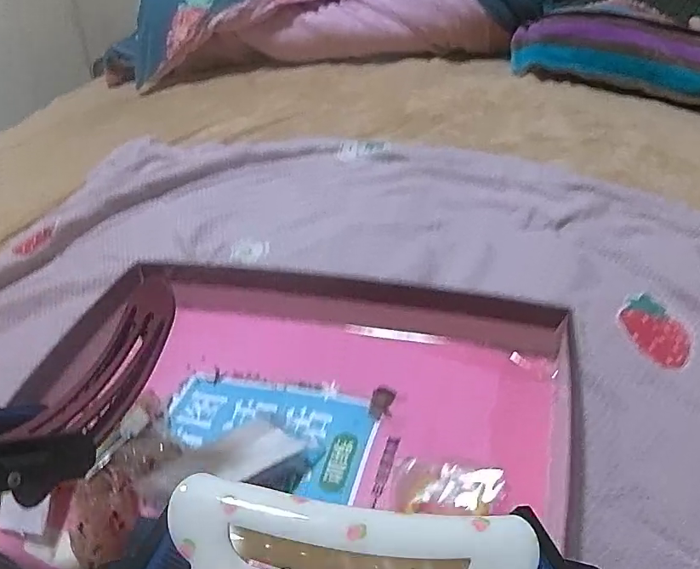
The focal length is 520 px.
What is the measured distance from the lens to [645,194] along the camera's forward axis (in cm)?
49.2

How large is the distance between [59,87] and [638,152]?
2.706 metres

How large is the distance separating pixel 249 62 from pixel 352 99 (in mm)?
509

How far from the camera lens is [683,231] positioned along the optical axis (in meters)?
0.424

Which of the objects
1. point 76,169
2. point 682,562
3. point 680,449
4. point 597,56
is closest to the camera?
point 682,562

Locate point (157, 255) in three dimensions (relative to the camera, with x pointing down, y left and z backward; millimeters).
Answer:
(-29, 163, -426)

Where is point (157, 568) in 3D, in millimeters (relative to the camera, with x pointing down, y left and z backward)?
(51, 36, -81)

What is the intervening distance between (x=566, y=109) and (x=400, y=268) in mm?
573

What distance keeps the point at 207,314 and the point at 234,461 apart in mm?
157

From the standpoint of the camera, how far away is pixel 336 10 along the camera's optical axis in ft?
3.571

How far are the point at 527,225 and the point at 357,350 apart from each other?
206mm

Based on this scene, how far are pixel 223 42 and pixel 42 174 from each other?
0.578 metres

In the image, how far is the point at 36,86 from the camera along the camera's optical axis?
2.197 m

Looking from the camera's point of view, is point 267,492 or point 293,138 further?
point 293,138

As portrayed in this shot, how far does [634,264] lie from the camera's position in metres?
0.379

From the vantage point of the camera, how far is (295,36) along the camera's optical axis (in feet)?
3.625

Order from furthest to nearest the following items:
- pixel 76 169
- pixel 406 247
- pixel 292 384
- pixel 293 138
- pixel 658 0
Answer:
pixel 658 0
pixel 76 169
pixel 293 138
pixel 406 247
pixel 292 384

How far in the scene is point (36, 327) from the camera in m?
0.362

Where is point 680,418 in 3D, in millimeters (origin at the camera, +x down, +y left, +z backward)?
(68, -190, -250)

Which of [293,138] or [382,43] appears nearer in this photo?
[293,138]

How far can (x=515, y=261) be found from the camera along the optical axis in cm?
38.7

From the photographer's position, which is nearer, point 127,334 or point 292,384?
point 127,334

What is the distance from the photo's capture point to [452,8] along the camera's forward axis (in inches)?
41.16
